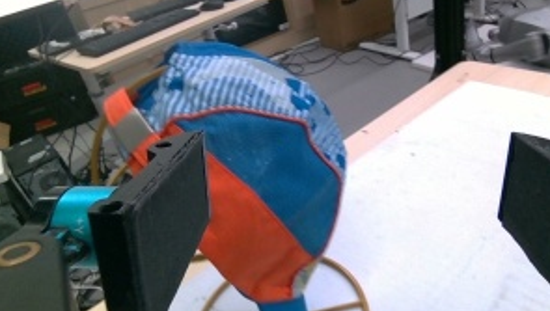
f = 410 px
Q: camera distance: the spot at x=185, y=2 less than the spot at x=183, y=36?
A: No
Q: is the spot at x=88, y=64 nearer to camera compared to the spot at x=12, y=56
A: Yes
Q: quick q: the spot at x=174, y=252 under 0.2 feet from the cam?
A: No
